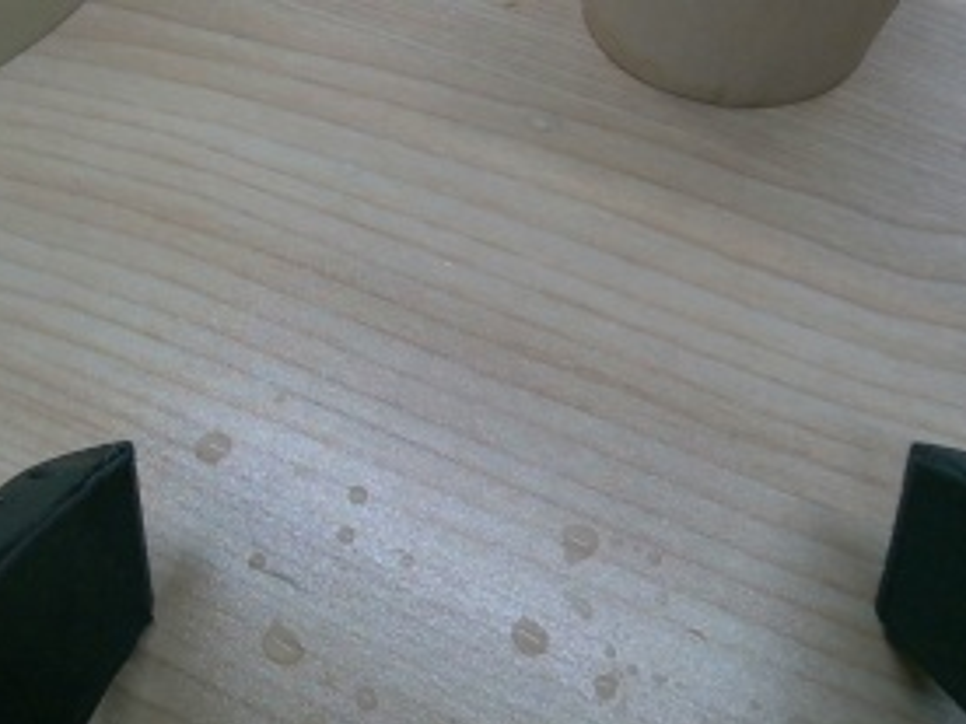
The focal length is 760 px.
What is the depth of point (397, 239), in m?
0.12
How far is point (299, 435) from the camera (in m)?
0.11
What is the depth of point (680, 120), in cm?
13.5
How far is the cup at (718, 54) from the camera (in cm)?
13.1
